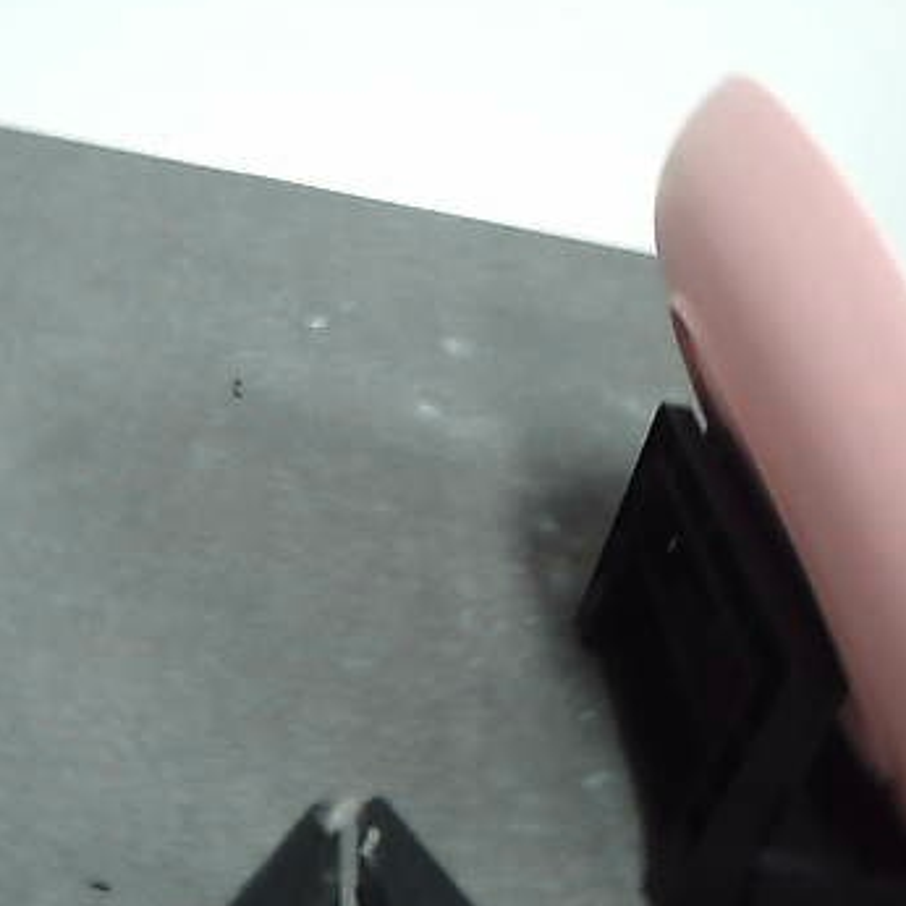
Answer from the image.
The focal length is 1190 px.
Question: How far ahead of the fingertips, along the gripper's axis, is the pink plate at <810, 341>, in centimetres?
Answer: About 9.7 centimetres, forward only.

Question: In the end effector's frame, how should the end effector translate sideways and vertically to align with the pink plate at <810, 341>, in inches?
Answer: The gripper should go 3.0 inches right and 1.3 inches up.

